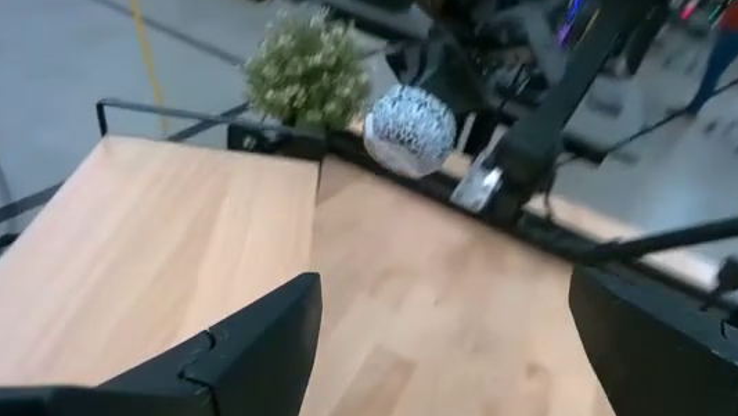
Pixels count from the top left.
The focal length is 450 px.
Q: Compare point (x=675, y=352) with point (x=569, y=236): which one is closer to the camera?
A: Point (x=675, y=352).
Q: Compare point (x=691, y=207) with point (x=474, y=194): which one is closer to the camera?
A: Point (x=474, y=194).
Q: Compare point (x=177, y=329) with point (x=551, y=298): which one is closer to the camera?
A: Point (x=177, y=329).
